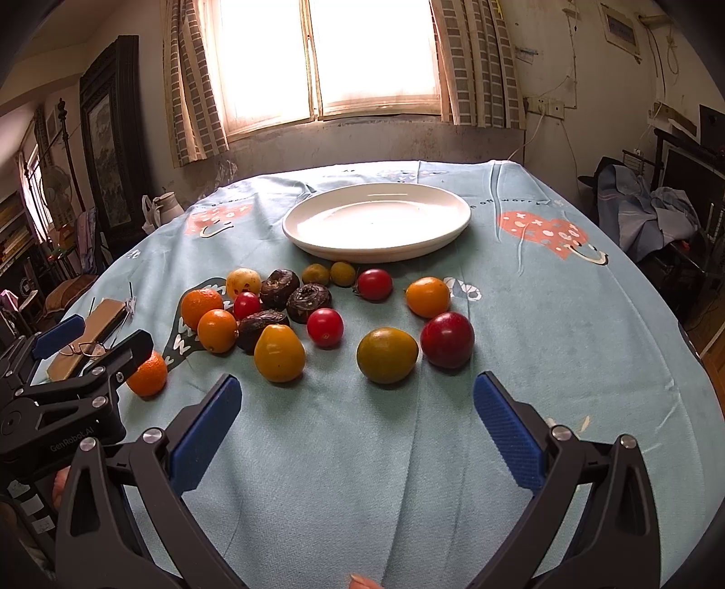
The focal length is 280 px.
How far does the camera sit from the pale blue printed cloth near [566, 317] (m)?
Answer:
0.194 metres.
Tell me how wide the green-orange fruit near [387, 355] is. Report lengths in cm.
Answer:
It measures about 4.0 centimetres.
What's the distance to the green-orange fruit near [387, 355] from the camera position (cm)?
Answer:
Estimated at 17.4 centimetres.
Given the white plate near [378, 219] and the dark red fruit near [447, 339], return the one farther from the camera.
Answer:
Looks like the white plate.
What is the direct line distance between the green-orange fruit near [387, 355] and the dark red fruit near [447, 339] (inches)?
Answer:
roughly 1.6 inches
